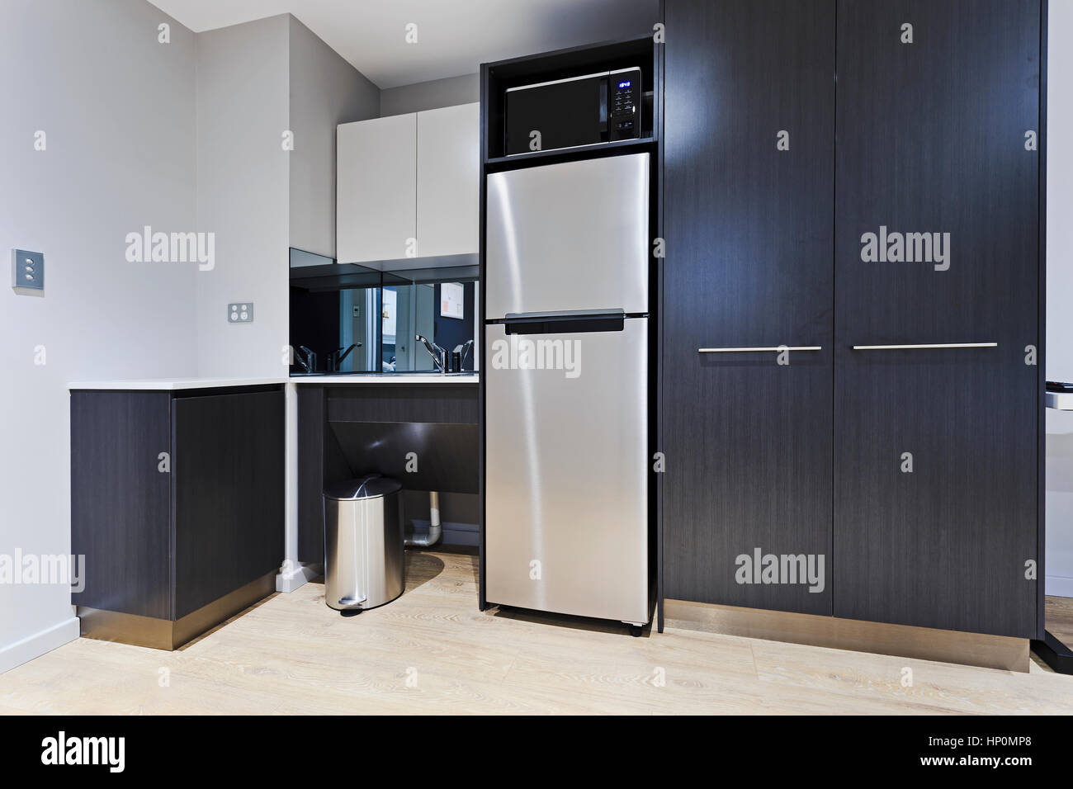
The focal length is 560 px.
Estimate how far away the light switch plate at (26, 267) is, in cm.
177.1
